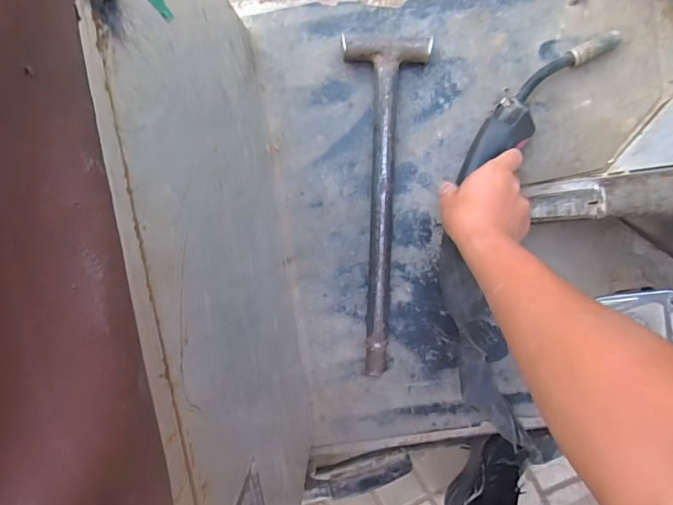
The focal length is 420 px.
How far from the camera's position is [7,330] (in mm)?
110

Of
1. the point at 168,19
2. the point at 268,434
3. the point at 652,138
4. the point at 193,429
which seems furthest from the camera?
the point at 652,138

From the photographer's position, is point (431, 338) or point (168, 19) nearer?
point (168, 19)

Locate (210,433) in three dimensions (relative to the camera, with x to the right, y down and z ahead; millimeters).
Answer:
(-66, 94, 219)

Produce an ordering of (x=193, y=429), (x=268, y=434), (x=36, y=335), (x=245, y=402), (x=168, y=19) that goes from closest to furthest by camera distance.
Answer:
(x=36, y=335) < (x=193, y=429) < (x=168, y=19) < (x=245, y=402) < (x=268, y=434)

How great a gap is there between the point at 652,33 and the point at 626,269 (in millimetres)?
264

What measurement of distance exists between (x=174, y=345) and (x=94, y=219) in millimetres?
79

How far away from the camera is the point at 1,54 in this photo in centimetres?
11.4

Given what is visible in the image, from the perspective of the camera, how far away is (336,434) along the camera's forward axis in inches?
20.98

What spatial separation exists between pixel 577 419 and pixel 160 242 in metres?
0.247

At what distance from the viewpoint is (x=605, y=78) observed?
0.470 meters

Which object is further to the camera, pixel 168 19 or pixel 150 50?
pixel 168 19

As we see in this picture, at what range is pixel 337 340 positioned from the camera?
52.4cm

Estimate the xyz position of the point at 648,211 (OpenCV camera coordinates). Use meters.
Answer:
(0.273, -0.036, 0.367)

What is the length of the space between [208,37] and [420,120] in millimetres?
260

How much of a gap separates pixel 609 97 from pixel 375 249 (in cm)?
31.3

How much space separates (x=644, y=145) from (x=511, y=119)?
14.8 centimetres

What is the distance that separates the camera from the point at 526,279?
0.309 meters

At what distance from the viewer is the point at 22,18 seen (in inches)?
4.74

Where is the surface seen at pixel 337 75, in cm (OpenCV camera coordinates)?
(0.1, -20.5, 48.6)

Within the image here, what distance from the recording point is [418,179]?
49.6 centimetres

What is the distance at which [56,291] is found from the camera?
123mm
